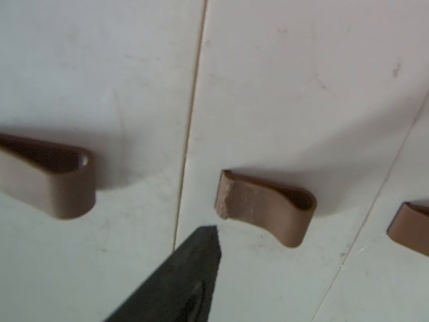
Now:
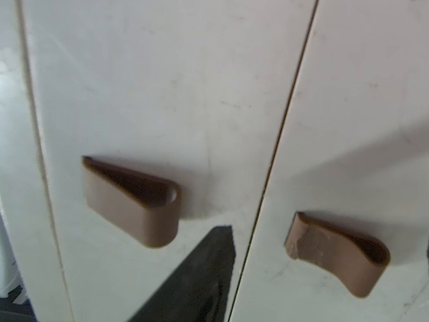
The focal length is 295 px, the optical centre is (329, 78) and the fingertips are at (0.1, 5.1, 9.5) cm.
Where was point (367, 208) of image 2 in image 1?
[291, 158]
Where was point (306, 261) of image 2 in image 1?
[237, 219]
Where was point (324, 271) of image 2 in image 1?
[256, 227]
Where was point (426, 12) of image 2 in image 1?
out of view
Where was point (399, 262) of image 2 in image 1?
[330, 212]
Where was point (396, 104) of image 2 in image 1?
[309, 55]
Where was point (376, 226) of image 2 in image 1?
[302, 176]
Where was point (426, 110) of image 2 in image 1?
[338, 59]
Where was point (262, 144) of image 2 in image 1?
[176, 100]
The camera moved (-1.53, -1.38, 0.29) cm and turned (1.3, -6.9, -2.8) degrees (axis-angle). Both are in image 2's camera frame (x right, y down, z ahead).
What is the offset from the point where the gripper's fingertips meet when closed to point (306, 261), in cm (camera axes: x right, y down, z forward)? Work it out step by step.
Same point in image 1: (237, 219)
Lens distortion: small
With the camera's turn undone = (237, 219) rotated by (-1.3, 6.9, 2.8) degrees = (267, 219)
Parallax in y = 219 - 261 = -42 px
Pixels from centre = 219 - 78 = 141 px
Depth = (focal length * move down - pixels from centre * move ahead) / parallax = (295 * (-1.38) - 141 * 0.29) / (-42) = (-407.1 - 40.89) / (-42) = -447.99 / (-42) = 10.7 cm
Right of the camera ≈ -0.8 cm
Down from the camera ≈ 6.2 cm
From the fingertips = (right, down, depth) - fingertips = (-0.8, 6.2, 10.7) - (0.1, 5.1, 9.5) = (-0.9, 1.1, 1.2) cm
Would the fingertips close on that exact spot? maybe
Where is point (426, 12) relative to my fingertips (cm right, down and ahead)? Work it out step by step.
Same point in image 1: out of view, so can't triangulate
Estimated depth ≈ 7.8 cm
Right of the camera = (x - centre x) * depth / focal length = (426 - 329) * 7.8 / 295 = 2.6 cm
Down from the camera = (y - centre y) * depth / focal length = (12 - 78) * 7.8 / 295 = -1.7 cm
From the fingertips = (right, down, depth) - fingertips = (2.6, -1.7, 7.8) - (0.1, 5.1, 9.5) = (2.5, -6.8, -1.7) cm
Would the fingertips close on that exact spot? no
